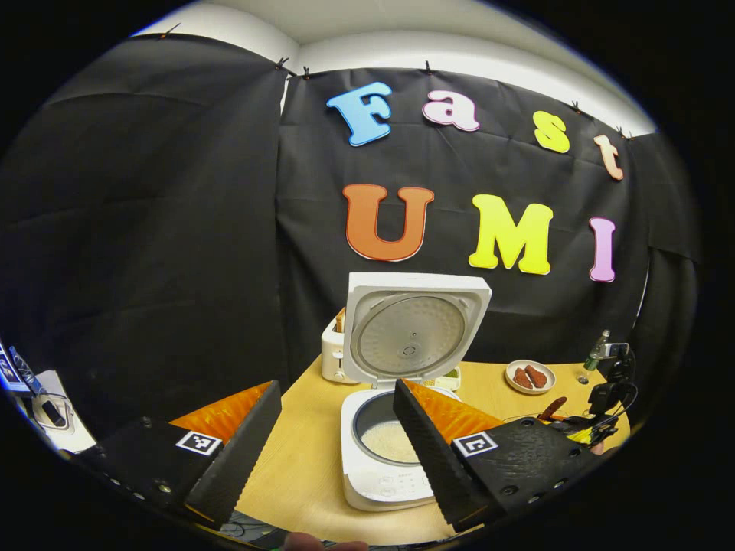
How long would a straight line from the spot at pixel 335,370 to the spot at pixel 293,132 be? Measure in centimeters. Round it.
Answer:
97 centimetres
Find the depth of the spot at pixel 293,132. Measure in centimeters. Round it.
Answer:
78 centimetres
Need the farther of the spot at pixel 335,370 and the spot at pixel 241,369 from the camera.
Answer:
the spot at pixel 241,369
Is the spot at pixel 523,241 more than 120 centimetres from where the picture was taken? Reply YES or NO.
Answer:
NO
